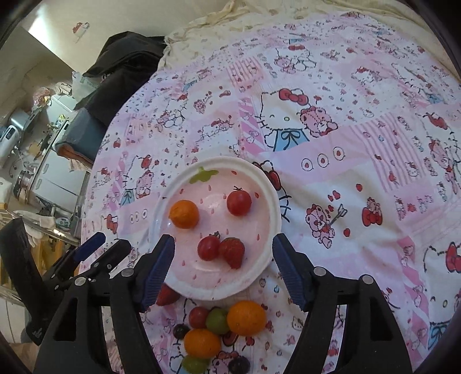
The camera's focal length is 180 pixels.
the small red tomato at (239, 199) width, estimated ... 3.2 cm
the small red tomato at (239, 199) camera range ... 22.0 cm
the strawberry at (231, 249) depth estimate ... 19.7 cm
